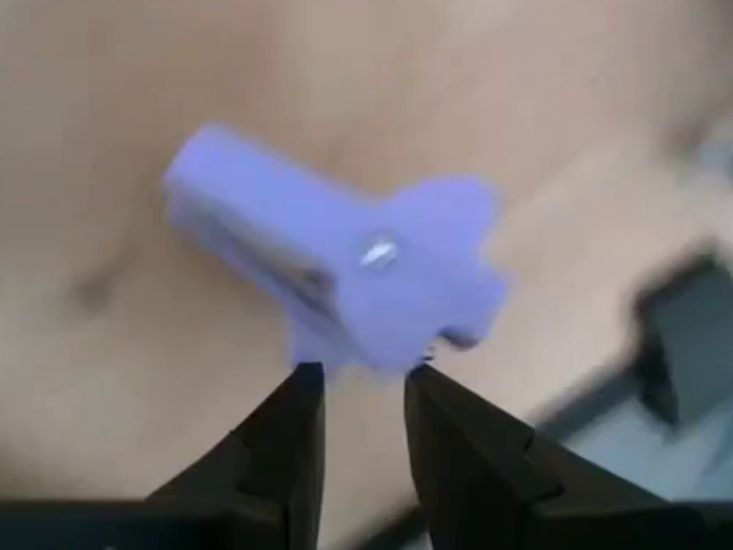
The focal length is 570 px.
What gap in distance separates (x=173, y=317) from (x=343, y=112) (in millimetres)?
57

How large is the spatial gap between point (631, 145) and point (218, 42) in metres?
0.094

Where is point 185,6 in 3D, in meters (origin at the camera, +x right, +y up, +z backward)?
(-0.031, 0.045, -0.093)

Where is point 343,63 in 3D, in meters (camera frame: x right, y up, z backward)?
(-0.004, 0.039, -0.106)

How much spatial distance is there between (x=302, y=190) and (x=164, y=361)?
0.055m

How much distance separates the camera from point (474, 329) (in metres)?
0.099

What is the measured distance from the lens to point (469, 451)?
0.241 feet

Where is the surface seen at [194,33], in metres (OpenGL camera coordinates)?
(-0.030, 0.041, -0.096)

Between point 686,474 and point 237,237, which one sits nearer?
point 237,237

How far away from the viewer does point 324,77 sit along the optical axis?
106 millimetres

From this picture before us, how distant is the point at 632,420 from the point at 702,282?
0.051m

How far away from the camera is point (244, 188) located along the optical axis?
0.099 meters

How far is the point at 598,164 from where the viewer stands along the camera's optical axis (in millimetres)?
134

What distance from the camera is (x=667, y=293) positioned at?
0.160m

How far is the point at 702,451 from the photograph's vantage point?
0.673 ft

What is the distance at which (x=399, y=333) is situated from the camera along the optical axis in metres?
0.098

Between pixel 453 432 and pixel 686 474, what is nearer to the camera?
pixel 453 432

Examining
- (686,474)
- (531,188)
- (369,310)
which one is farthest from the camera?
(686,474)

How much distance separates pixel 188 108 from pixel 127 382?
0.064 meters

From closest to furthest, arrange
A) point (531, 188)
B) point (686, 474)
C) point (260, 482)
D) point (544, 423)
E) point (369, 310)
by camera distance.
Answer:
point (260, 482)
point (369, 310)
point (531, 188)
point (544, 423)
point (686, 474)

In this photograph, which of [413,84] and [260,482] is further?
[413,84]

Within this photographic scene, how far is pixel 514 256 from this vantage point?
5.51 inches

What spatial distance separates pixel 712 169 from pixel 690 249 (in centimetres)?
2.2
